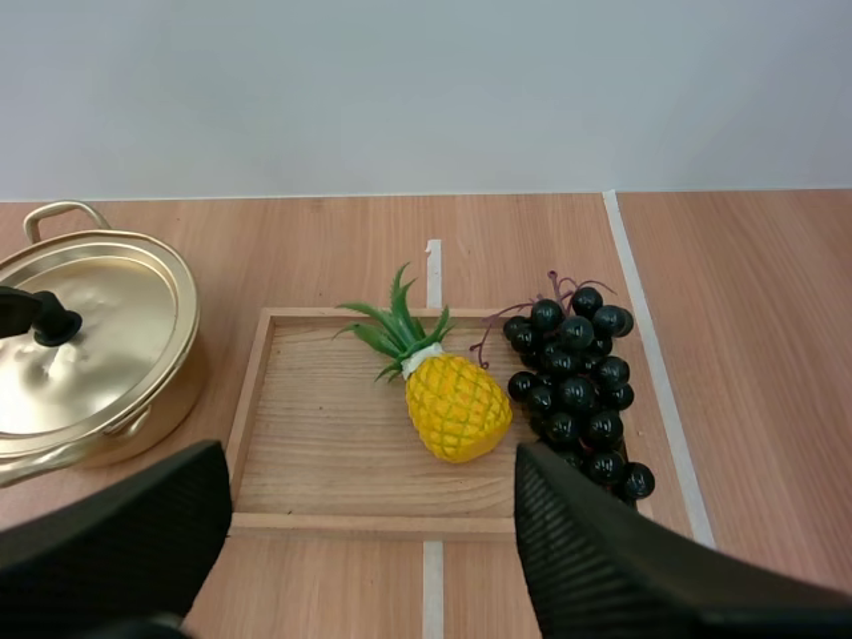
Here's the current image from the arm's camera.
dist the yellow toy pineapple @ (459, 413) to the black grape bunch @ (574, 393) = 7 cm
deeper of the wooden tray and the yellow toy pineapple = the wooden tray
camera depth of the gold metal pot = 30 cm
